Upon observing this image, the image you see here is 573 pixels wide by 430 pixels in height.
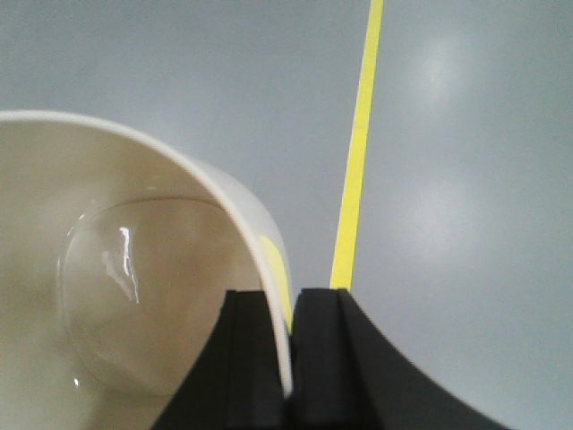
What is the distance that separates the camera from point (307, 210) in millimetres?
1319

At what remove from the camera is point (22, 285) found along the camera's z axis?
180 millimetres

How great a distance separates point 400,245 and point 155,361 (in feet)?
3.743

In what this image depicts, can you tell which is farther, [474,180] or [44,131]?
[474,180]

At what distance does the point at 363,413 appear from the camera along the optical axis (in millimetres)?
77

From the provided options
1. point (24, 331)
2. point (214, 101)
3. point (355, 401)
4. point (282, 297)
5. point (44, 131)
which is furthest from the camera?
point (214, 101)

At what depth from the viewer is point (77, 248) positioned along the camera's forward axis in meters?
0.193

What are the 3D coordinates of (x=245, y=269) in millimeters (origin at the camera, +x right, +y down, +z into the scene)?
(-18, 31, 200)

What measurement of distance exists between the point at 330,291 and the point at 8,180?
0.123m

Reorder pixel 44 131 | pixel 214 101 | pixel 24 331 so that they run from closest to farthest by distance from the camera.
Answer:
pixel 44 131
pixel 24 331
pixel 214 101

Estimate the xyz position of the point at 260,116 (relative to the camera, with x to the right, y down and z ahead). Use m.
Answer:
(-0.089, -0.286, 1.496)

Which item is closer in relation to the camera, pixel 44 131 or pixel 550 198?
pixel 44 131

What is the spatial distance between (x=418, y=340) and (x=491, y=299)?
23.0 centimetres

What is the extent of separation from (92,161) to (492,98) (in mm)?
1638

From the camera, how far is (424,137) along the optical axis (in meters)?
1.485

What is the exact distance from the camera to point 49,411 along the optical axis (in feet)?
0.588

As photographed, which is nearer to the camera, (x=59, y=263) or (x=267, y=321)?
(x=267, y=321)

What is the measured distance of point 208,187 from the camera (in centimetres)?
11.5

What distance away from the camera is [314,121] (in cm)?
155.4

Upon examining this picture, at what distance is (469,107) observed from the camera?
153.9 centimetres

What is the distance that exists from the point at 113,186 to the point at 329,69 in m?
1.611

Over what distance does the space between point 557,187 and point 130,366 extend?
4.666ft

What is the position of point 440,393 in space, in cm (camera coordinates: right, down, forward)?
(2.7, 3.4, 7.8)
